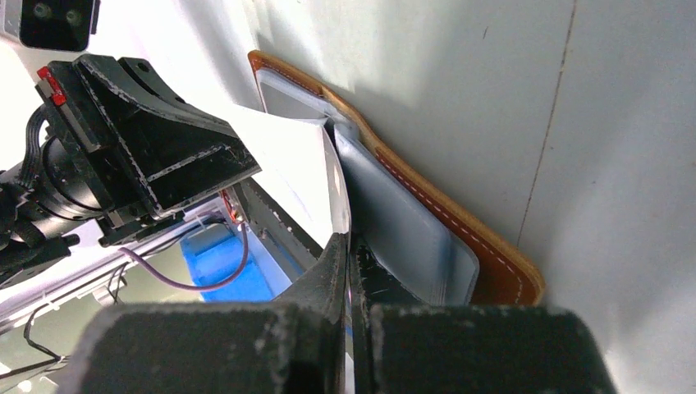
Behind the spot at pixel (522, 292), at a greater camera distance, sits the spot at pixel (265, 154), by 9.2 centimeters.
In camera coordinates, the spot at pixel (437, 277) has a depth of 11.4 centimeters.
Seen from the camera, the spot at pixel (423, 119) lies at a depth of 9.7 centimeters.
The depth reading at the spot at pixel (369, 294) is 8.3 centimeters.
